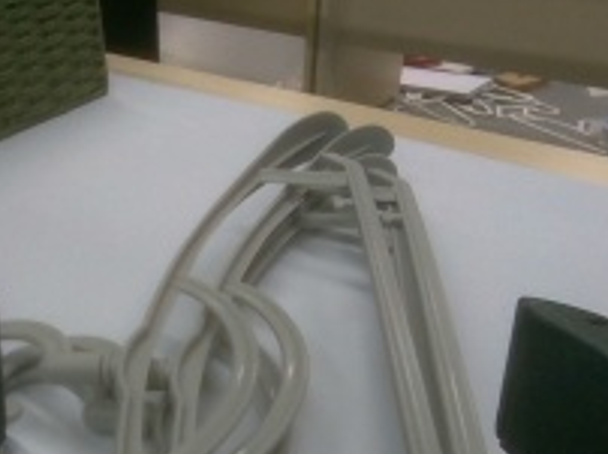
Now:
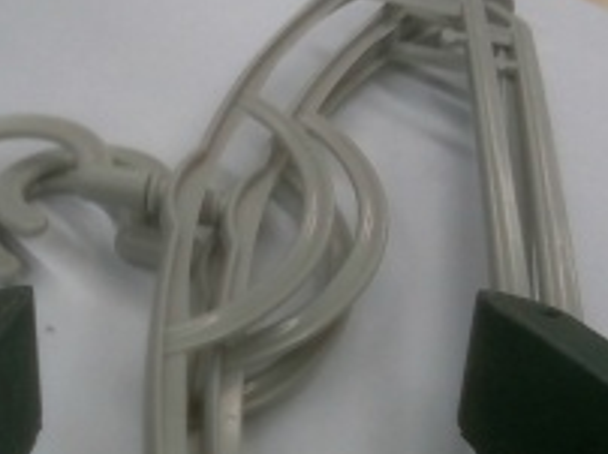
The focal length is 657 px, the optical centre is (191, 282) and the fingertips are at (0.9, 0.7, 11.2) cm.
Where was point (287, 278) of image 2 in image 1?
[226, 419]
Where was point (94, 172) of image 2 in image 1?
[58, 360]
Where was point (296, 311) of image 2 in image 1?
[242, 442]
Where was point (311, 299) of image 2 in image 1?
[254, 430]
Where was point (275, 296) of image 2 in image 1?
[217, 436]
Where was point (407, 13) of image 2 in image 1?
[308, 189]
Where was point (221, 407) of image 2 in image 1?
out of view
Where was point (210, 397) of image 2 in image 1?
out of view
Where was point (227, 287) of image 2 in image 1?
[177, 434]
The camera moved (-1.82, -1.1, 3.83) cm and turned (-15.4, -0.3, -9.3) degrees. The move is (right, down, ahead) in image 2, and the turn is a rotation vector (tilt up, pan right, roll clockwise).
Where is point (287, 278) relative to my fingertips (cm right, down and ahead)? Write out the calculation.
Same point in image 1: (226, 419)
Lens distortion: small
Without the rotation = (226, 419) rotated by (15.4, 0.3, 9.3) degrees = (221, 245)
Parallax in x = 221 - 287 = -66 px
Pixels from centre = 221 - 191 = 30 px
Depth = (focal length * move right - pixels from centre * move ahead) / parallax = (657 * (-1.82) - 30 * 3.83) / (-66) = (-1195.74 - 114.9) / (-66) = -1310.64 / (-66) = 19.9 cm
Right of the camera = (x - centre x) * depth / focal length = (287 - 191) * 19.9 / 657 = 2.9 cm
Down from the camera = (y - centre y) * depth / focal length = (278 - 282) * 19.9 / 657 = -0.1 cm
From the fingertips = (right, down, depth) - fingertips = (2.9, -0.1, 19.9) - (0.9, 0.7, 11.2) = (2.0, -0.8, 8.7) cm
Would the fingertips close on that exact spot? no
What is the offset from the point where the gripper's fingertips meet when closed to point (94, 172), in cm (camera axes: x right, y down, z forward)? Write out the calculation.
Same point in image 1: (58, 360)
Lens distortion: small
Without the rotation = (58, 360) rotated by (15.4, 0.3, 9.3) degrees = (64, 160)
Parallax in x = 64 - 94 = -30 px
Pixels from centre = 64 - 191 = -127 px
Depth = (focal length * move right - pixels from centre * move ahead) / parallax = (657 * (-1.82) - (-127) * 3.83) / (-30) = (-1195.74 - (-486.41)) / (-30) = -709.33 / (-30) = 23.6 cm
Right of the camera = (x - centre x) * depth / focal length = (94 - 191) * 23.6 / 657 = -3.5 cm
Down from the camera = (y - centre y) * depth / focal length = (172 - 282) * 23.6 / 657 = -4.0 cm
From the fingertips = (right, down, depth) - fingertips = (-3.5, -4.0, 23.6) - (0.9, 0.7, 11.2) = (-4.4, -4.7, 12.4) cm
Would the fingertips close on that exact spot? no
